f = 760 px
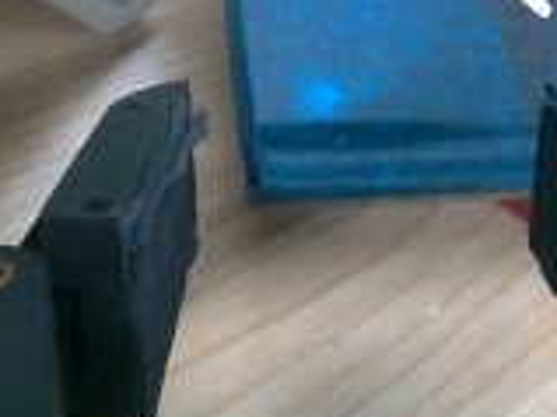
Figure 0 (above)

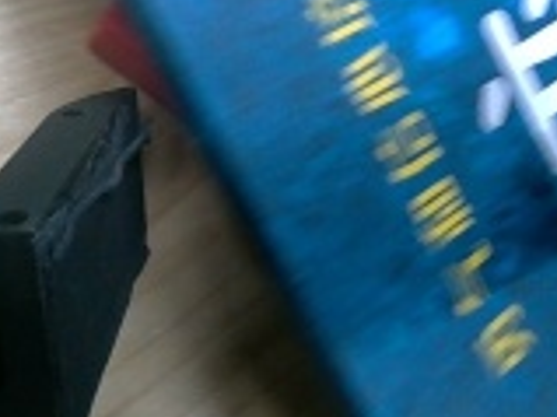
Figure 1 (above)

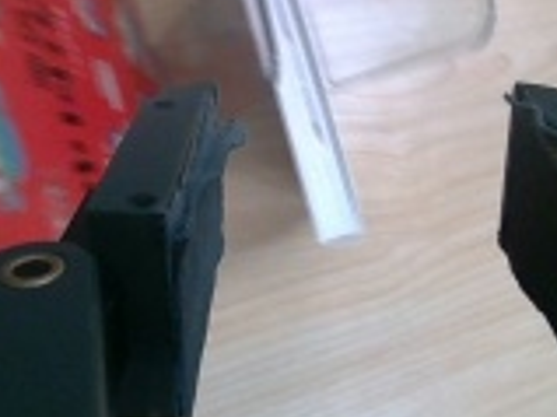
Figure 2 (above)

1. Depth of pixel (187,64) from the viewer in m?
0.367 m or so.
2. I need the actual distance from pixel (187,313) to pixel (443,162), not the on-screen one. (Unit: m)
Looks like 0.363 m.
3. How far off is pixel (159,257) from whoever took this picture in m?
The camera is 0.078 m from pixel (159,257).
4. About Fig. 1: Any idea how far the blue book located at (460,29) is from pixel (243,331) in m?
About 0.053 m apart.
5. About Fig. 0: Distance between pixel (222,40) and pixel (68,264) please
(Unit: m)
roughly 0.074 m
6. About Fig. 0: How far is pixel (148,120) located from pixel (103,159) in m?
It comes to 0.010 m.
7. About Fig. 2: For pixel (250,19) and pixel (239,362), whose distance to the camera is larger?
I'd go with pixel (239,362).
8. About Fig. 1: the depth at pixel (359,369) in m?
0.082 m from the camera.
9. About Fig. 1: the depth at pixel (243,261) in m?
0.115 m.
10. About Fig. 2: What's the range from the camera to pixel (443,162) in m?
That's 0.432 m.
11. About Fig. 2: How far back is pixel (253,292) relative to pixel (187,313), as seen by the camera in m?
Pixel (253,292) is 0.295 m farther back.
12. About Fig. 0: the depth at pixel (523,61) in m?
Roughly 0.128 m.
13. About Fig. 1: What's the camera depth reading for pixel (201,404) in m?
The camera is 0.110 m from pixel (201,404).
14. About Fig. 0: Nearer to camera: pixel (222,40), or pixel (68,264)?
I'd say pixel (68,264).
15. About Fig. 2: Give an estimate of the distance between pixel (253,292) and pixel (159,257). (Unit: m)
Just about 0.305 m.
